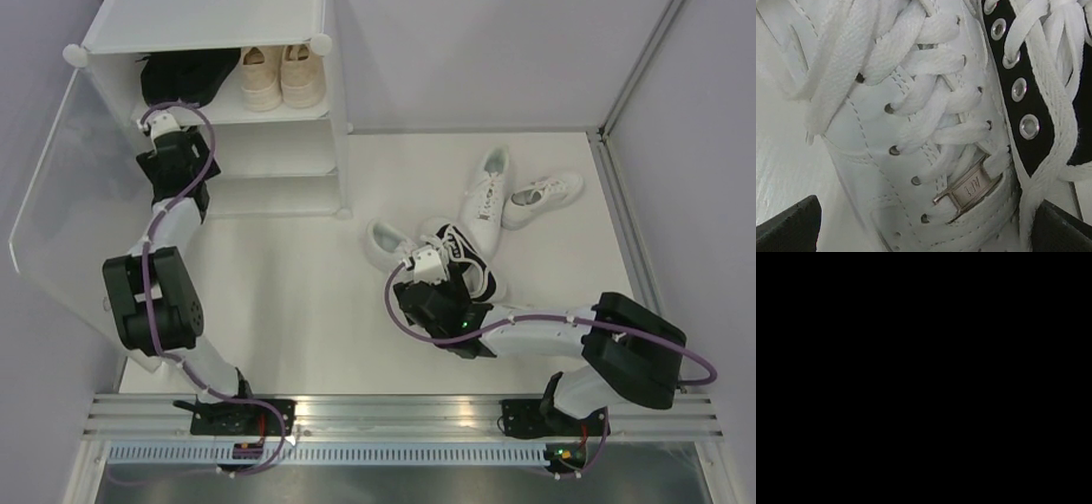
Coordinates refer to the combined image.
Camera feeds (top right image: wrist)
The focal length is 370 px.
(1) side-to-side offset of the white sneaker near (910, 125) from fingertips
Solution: 0.3 centimetres left
